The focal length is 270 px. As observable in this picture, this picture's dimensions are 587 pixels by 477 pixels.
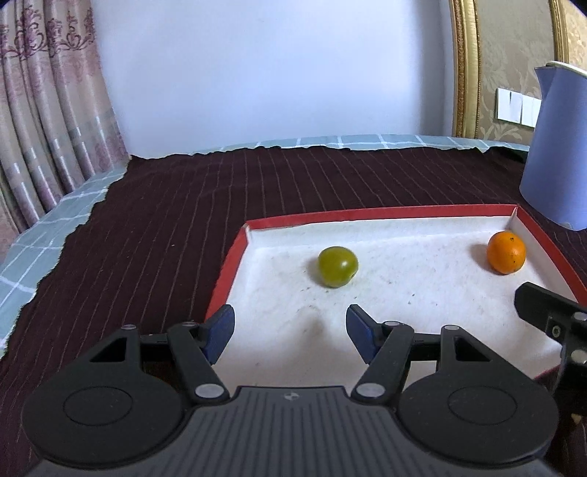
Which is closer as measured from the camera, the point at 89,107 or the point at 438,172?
the point at 438,172

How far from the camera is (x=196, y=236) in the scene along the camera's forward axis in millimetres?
321

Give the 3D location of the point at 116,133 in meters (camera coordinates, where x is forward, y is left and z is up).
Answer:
(0.913, 0.732, 0.463)

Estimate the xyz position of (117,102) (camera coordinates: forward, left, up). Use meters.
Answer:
(0.835, 0.699, 0.570)

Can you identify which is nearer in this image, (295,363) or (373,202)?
(295,363)

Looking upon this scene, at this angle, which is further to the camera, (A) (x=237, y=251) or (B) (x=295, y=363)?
(A) (x=237, y=251)

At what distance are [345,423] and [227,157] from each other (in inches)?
21.50

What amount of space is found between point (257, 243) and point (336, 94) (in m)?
0.653

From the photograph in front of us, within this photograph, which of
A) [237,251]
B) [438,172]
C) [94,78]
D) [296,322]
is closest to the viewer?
[296,322]

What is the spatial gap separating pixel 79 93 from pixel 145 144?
1.272ft

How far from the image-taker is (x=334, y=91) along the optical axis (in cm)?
71.8

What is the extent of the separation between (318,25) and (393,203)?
631 mm

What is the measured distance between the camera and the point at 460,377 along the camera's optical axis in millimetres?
60

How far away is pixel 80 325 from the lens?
0.220 metres

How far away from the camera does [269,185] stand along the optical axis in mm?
405

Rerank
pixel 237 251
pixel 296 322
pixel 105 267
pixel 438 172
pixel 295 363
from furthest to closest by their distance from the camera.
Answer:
pixel 438 172 > pixel 105 267 > pixel 237 251 > pixel 296 322 > pixel 295 363

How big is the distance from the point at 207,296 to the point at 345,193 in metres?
0.221

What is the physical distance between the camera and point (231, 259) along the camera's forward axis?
231 mm

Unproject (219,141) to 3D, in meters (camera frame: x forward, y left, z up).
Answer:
(0.889, 0.250, 0.357)

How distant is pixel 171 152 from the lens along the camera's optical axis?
3.100 ft

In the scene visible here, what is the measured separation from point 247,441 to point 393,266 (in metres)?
0.222

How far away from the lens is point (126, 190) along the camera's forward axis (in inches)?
19.04

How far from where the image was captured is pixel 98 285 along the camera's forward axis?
268mm
